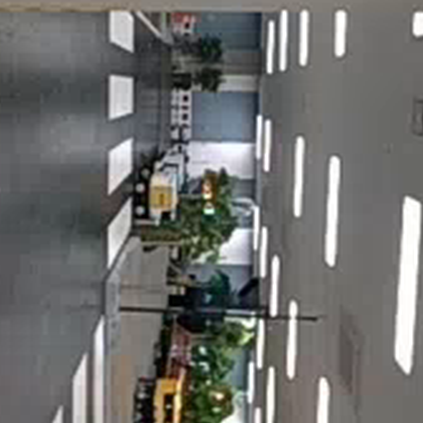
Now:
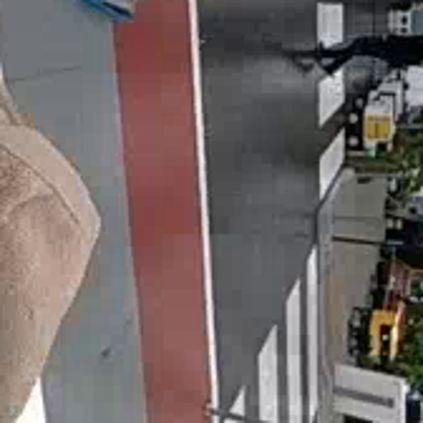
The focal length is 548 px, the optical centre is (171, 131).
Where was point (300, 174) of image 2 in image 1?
[89, 244]
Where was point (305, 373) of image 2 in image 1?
out of view
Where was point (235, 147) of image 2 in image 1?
[24, 214]
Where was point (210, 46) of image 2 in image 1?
[1, 106]
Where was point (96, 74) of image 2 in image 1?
out of view
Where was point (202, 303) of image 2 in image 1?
out of view
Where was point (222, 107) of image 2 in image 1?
[12, 170]
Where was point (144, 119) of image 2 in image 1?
out of view
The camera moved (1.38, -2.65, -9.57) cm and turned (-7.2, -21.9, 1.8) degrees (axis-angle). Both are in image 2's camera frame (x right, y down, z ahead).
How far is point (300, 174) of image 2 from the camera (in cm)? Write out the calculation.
In image 1: (89, 244)
Lens distortion: small
Corrected for the turn = (89, 244) rotated by (7.2, 21.9, -1.8) degrees = (304, 173)
Parallax in x = 304 - 300 = 4 px, too small to triangulate
Depth ≈ 585.7 cm
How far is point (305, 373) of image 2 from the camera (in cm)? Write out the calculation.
In image 1: out of view, so can't triangulate
Depth ≈ 619.2 cm
